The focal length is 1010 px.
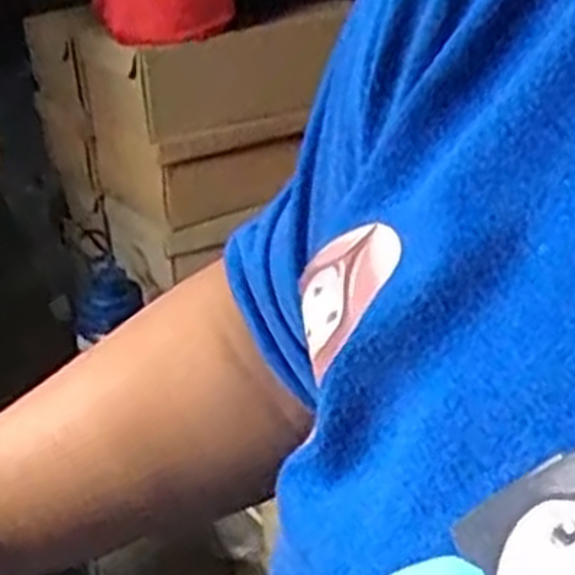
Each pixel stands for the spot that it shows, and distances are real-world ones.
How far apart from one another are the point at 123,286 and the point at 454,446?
0.891m

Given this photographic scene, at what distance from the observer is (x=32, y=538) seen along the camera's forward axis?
410 mm

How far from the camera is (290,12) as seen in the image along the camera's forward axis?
1190mm

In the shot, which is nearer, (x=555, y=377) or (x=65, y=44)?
(x=555, y=377)

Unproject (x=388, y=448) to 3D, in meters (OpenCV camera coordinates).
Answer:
(0.022, 0.034, 0.217)

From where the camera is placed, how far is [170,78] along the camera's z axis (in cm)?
106.6

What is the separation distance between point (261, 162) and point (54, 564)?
0.834 m

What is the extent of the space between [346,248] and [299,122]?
3.326 ft

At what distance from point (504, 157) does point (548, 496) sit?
2.76 inches

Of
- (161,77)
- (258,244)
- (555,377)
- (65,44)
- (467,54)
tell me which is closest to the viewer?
(555,377)

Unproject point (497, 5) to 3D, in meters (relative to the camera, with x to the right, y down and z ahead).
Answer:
(0.045, -0.061, 0.220)

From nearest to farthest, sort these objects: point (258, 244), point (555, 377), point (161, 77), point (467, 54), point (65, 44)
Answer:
point (555, 377)
point (467, 54)
point (258, 244)
point (161, 77)
point (65, 44)

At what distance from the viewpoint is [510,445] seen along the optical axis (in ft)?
0.649

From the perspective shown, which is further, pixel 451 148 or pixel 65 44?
pixel 65 44

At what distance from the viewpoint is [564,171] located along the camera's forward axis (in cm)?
20.5

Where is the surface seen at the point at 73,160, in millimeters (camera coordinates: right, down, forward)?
(-269, -160, 1258)

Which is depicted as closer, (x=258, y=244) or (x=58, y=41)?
(x=258, y=244)

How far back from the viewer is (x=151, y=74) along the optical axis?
105.4 centimetres

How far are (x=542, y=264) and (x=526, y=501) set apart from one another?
4.8cm

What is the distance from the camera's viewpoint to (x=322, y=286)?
247 millimetres

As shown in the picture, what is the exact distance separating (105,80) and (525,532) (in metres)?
1.008

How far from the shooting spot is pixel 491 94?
217mm

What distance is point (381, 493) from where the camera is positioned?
0.209 m
